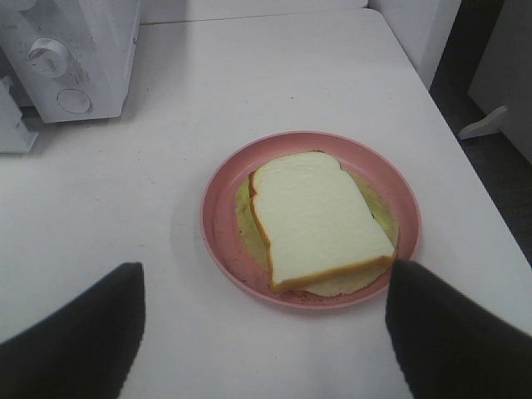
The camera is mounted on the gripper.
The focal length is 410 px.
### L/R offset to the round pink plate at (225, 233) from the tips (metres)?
0.034 m left

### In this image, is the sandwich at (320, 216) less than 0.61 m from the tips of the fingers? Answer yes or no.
yes

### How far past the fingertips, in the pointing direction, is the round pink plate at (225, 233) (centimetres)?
26.4 cm

